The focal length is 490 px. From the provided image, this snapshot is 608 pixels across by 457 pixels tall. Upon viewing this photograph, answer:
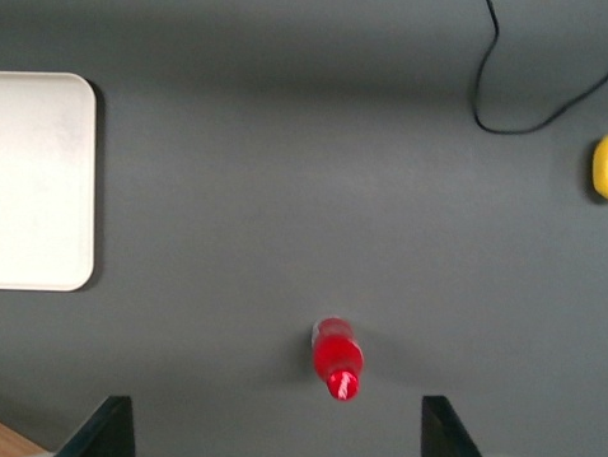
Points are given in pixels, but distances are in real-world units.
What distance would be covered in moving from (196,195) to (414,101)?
0.968 ft

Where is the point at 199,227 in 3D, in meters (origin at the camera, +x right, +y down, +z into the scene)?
(-0.131, -0.001, 0.613)

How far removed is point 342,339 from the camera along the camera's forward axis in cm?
51.4

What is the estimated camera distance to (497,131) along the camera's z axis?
0.614 m

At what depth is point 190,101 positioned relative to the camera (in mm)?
609

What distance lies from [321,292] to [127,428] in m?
0.481

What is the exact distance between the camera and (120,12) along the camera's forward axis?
0.605 meters

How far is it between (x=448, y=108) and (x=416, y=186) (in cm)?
10.4

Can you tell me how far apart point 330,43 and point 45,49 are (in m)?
0.353

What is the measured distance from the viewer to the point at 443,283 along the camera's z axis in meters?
0.618

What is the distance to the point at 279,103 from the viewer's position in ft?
2.002

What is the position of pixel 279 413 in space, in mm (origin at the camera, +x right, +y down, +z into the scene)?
(-32, 236, 620)

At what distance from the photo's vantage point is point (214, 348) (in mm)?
617

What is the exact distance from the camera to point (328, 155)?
0.613 meters

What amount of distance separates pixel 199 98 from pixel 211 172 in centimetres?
9.3

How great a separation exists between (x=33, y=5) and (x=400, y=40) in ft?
1.493

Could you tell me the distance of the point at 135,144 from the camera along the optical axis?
610mm

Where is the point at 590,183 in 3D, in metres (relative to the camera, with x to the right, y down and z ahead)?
(0.362, -0.056, 0.616)
